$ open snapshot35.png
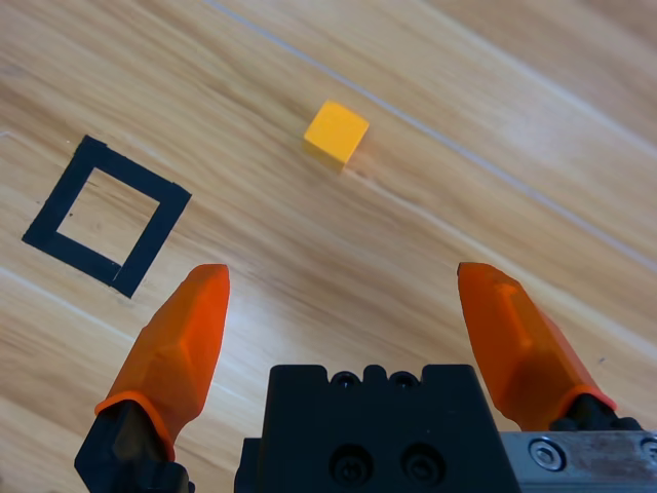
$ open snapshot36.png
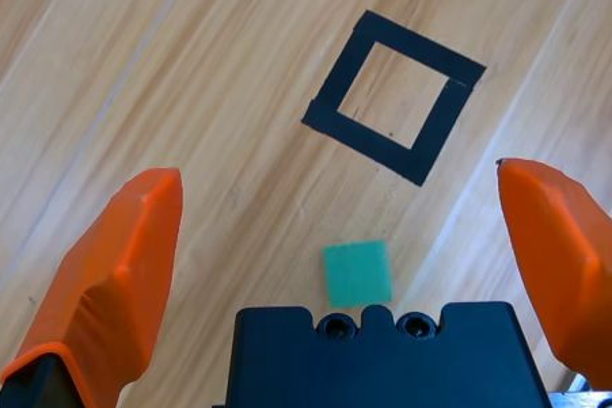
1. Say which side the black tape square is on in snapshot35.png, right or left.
Left
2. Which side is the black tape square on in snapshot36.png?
Right
